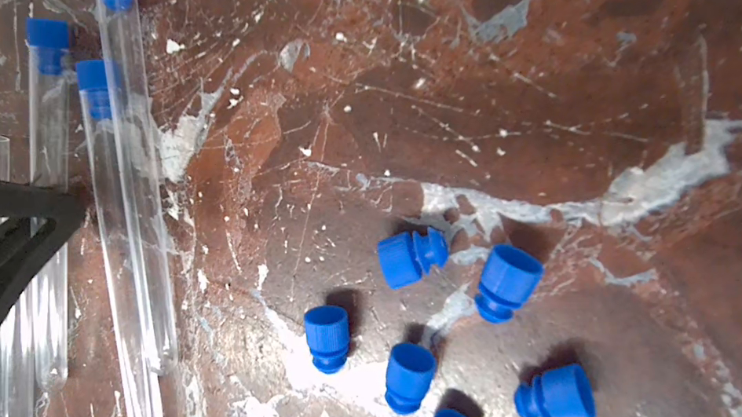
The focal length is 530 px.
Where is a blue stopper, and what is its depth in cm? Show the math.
Location: (513, 272)
Edge pixels: (488, 321), (523, 251)
Size in the image = sqrt((523 - 488)**2 + (321 - 251)**2) = 78 px
True size ~ 2.2 cm
Depth = focal length * true size / size in the image = 530 * 2.2 / 78 = 14.9 cm
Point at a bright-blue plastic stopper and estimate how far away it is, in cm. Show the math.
Location: (554, 399)
Edge pixels: (517, 409), (591, 390)
Size in the image = sqrt((591 - 517)**2 + (409 - 390)**2) = 76 px
True size ~ 2.2 cm
Depth = focal length * true size / size in the image = 530 * 2.2 / 76 = 15.3 cm
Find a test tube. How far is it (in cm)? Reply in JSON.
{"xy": [136, 127], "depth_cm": 21.8}
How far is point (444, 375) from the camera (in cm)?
18.3
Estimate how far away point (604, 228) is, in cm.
15.5
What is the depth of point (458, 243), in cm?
17.4
